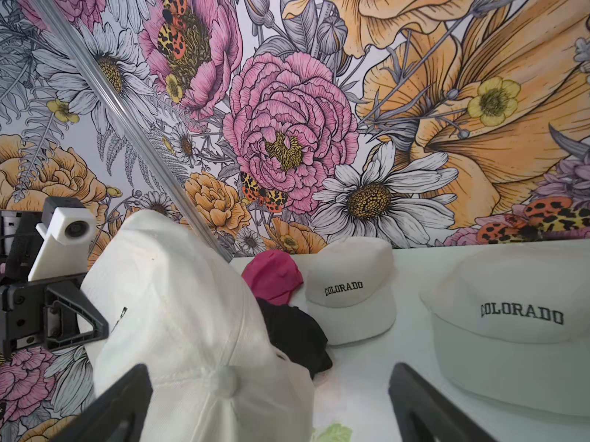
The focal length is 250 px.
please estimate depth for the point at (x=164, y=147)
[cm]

77.1 centimetres

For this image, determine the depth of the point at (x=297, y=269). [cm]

65.1 centimetres

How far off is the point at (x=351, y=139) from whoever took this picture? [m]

0.536 metres

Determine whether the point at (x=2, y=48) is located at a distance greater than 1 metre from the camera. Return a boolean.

False

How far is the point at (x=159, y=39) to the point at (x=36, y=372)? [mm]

794 millimetres

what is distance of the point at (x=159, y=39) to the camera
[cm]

56.9 centimetres

